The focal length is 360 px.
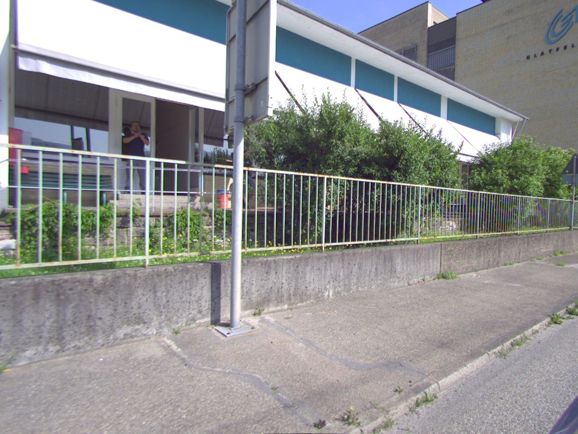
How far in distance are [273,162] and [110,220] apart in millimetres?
3006

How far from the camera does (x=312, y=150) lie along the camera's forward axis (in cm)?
680

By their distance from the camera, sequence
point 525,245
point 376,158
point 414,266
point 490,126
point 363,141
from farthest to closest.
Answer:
point 490,126 > point 525,245 > point 363,141 > point 376,158 > point 414,266

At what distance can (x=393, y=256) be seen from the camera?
6.06 m

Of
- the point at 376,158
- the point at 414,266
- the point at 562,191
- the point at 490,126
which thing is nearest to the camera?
the point at 414,266

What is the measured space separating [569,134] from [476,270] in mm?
24143

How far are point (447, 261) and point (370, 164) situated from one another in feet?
8.22

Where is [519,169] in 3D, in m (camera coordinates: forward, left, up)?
(13.58, -9.02, 1.78)

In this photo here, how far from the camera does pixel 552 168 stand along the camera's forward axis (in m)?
14.9

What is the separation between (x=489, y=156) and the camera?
14275 mm

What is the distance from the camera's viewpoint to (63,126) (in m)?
18.3

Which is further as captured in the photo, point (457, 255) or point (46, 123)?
point (46, 123)

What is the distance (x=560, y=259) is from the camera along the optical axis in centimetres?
1037

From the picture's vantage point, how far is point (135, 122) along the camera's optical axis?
910cm

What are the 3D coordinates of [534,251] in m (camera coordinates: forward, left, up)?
(10.08, -7.13, -0.96)

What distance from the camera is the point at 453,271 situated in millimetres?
7224

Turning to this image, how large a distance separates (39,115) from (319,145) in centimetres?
1696

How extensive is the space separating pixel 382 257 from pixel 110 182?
22.2 ft

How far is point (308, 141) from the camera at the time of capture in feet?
22.4

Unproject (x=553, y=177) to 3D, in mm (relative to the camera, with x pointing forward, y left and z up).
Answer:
(14194, -10856, 1551)

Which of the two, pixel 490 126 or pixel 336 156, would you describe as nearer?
pixel 336 156

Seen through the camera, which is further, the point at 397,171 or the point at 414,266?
the point at 397,171

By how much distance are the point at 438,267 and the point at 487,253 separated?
215cm
